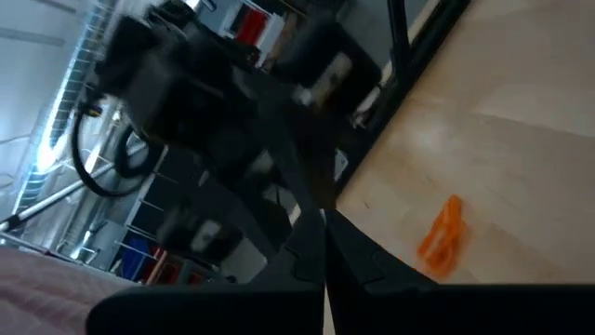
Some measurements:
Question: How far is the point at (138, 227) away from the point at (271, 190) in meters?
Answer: 5.253

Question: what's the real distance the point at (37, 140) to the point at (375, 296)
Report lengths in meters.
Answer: 4.537

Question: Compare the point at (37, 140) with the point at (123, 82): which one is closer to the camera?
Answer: point at (123, 82)

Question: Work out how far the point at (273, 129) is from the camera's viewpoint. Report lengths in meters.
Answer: 0.166

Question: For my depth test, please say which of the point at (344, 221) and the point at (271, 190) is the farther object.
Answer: point at (271, 190)

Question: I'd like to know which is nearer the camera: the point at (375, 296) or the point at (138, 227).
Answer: point at (375, 296)

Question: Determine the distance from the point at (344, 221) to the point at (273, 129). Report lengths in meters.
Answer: 0.087

